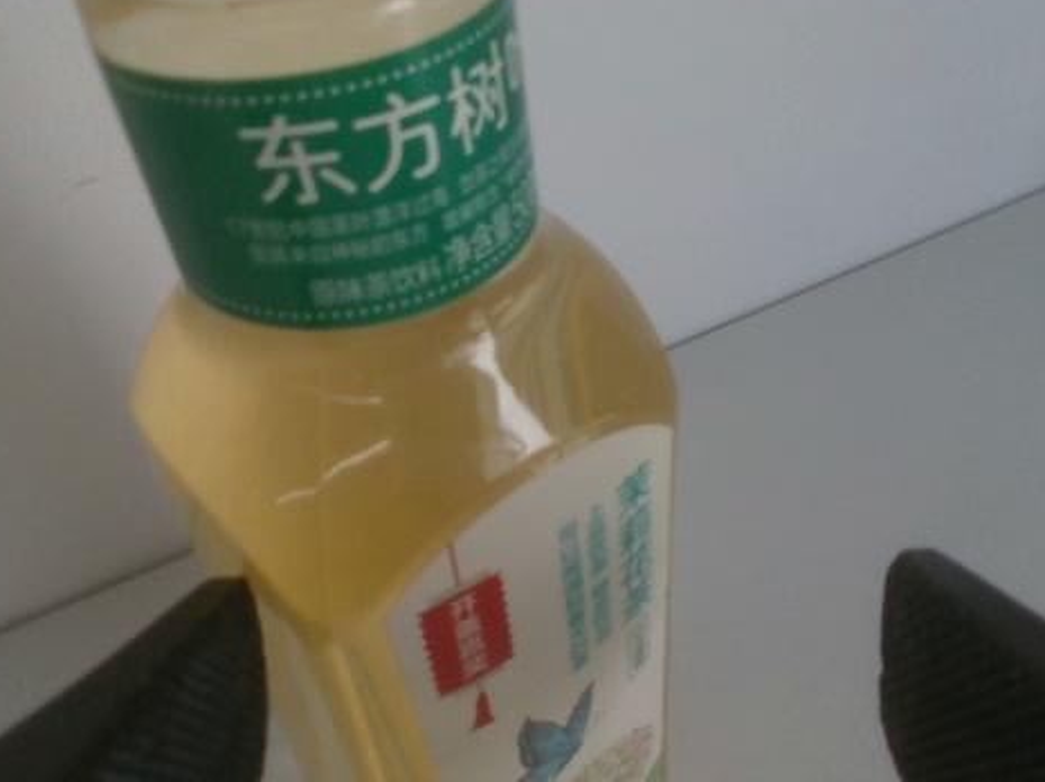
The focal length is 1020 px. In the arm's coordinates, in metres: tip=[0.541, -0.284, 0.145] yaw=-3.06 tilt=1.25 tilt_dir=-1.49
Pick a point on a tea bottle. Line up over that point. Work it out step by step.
Tea bottle: at (419, 443)
Spot straight below the gripper: below the picture
Error right in the picture ≈ -0.017 m
Error up in the picture ≈ 0.010 m
Picture right, in the arm's axes = (cos(yaw), sin(yaw)) = (cos(-3.06), sin(-3.06)) = (-0.997, -0.082)
Picture up, in the arm's axes = (-sin(yaw), cos(yaw)) = (0.082, -0.997)
Move = error right · picture right + error up · picture up = -0.017 · (-0.997, -0.082) + 0.010 · (0.082, -0.997) = (0.018, -0.009) m
Goal = tip + move = (0.541, -0.284) + (0.018, -0.009) = (0.559, -0.293) m
Distance to move = √(0.018² + (-0.009)²) = 0.02012 m
Lined up to begin with (within 0.02 m)? 0.02012 ≥ 0.02, so no
